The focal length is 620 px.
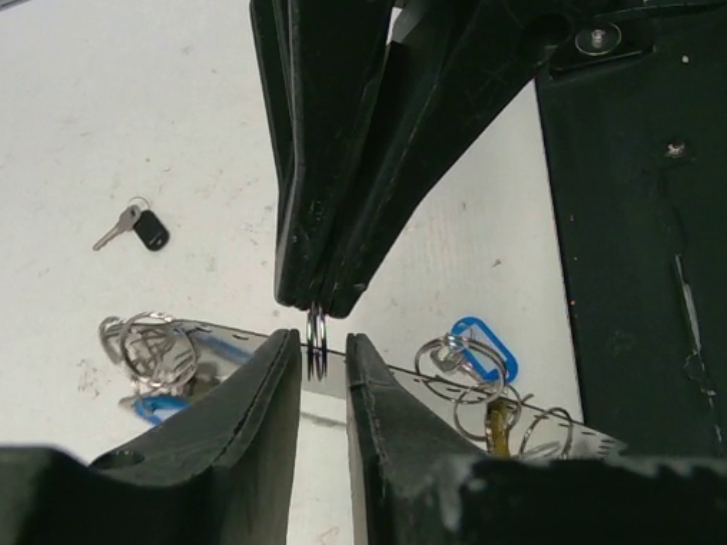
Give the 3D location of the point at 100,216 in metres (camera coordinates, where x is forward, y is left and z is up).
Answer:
(0.542, 0.234, 0.050)

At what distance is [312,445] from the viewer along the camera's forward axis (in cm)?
38.3

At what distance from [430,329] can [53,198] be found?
398mm

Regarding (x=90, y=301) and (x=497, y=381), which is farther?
(x=90, y=301)

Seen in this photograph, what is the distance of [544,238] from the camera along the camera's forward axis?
0.394 m

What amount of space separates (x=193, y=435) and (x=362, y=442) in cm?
2.3

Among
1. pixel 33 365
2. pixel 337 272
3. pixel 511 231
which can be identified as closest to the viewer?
pixel 337 272

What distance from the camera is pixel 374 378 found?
11.0cm

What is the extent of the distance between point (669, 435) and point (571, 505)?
13.03 inches

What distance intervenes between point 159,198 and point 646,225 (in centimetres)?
37.9

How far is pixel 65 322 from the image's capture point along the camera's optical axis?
0.500 metres

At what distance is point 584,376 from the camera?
0.348m

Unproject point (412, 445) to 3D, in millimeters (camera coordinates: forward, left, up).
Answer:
(81, -6, -23)

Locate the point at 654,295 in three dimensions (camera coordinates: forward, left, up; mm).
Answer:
(354, -164, -13)

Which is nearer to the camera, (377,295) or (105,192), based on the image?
(377,295)

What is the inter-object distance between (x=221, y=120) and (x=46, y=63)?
294mm

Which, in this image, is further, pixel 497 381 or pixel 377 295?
pixel 377 295

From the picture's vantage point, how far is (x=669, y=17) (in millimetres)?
430

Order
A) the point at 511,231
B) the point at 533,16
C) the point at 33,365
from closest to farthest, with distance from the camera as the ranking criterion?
the point at 533,16, the point at 511,231, the point at 33,365

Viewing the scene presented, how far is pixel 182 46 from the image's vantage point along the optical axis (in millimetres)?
612

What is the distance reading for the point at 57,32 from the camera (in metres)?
0.710

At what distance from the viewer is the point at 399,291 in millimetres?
411

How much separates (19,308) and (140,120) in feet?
0.669
